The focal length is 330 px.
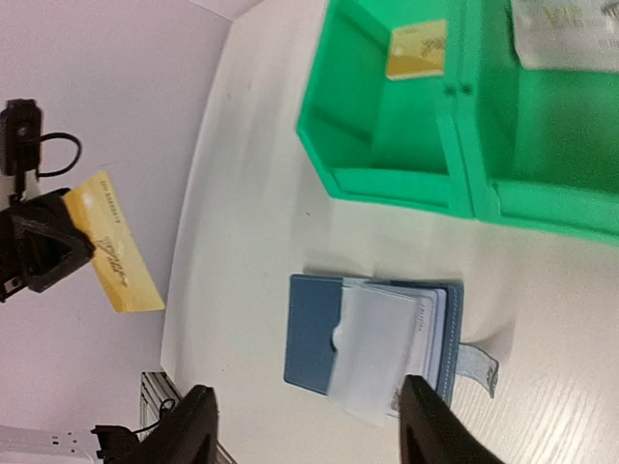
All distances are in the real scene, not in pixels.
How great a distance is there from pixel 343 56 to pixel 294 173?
0.13 meters

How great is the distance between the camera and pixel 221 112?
0.48 meters

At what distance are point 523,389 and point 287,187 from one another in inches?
10.81

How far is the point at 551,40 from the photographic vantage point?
0.451ft

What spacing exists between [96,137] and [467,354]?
58.1 centimetres

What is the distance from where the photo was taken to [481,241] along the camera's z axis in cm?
18.8

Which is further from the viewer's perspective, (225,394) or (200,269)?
(200,269)

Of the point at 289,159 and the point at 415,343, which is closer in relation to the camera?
the point at 415,343

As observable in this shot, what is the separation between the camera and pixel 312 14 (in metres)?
0.35

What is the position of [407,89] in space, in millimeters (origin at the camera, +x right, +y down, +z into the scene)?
(84, -114, 240)

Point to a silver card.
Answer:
[566, 24]

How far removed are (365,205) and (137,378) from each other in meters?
0.58

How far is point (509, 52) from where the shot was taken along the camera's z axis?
0.16 metres

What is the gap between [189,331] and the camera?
18.90 inches

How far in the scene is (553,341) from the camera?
144 millimetres

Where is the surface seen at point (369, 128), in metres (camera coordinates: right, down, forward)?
(0.054, -0.085, 0.257)

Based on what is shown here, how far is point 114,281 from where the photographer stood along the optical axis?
17.7 centimetres

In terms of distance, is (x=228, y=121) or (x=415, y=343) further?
(x=228, y=121)
